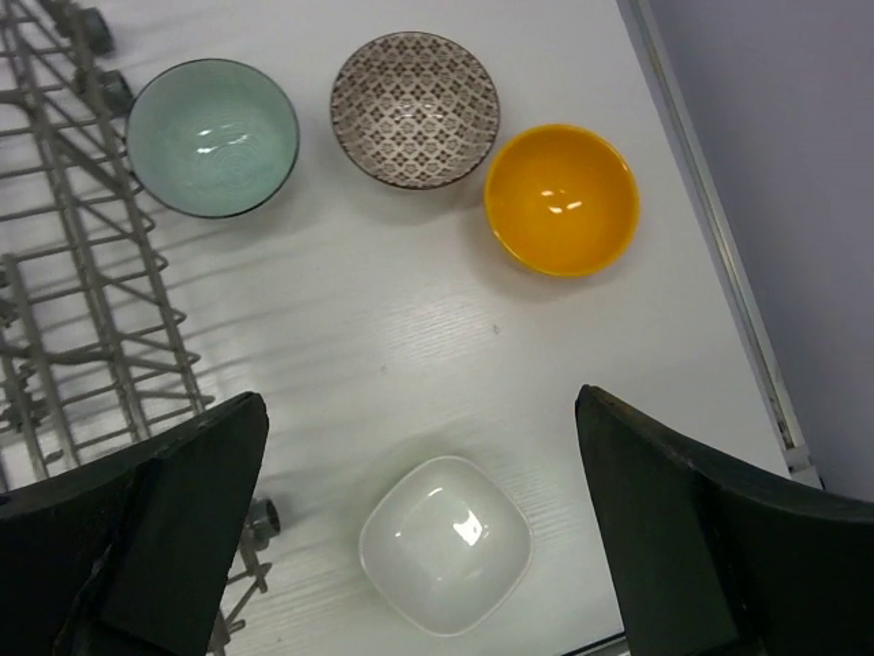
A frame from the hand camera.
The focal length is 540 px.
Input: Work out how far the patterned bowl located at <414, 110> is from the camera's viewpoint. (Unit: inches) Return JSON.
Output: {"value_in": 16.5}
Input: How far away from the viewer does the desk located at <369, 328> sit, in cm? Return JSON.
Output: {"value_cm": 40.6}
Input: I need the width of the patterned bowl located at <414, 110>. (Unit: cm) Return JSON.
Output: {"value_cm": 11.6}
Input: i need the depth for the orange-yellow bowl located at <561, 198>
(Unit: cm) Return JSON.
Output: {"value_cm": 41.5}
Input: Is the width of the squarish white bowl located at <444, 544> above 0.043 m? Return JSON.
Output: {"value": true}
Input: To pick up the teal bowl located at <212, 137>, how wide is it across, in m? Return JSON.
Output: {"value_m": 0.112}
